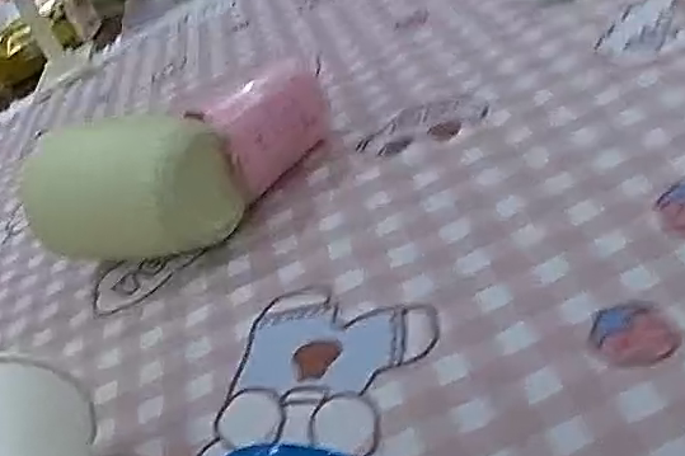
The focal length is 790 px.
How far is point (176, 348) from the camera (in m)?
0.341
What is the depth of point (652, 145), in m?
0.313
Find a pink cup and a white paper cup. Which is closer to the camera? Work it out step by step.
Pink cup: pixel (271, 118), depth ≈ 38.4 cm
White paper cup: pixel (1, 428), depth ≈ 24.3 cm
Comparison: 24.3 < 38.4
Closer to the camera: white paper cup
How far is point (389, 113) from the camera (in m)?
0.425
